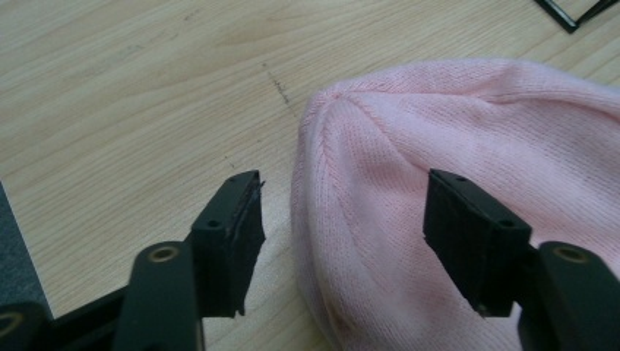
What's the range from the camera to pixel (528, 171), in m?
0.144
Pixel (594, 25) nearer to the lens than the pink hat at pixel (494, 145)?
No
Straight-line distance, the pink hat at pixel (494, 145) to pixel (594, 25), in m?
0.115
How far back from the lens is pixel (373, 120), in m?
0.148
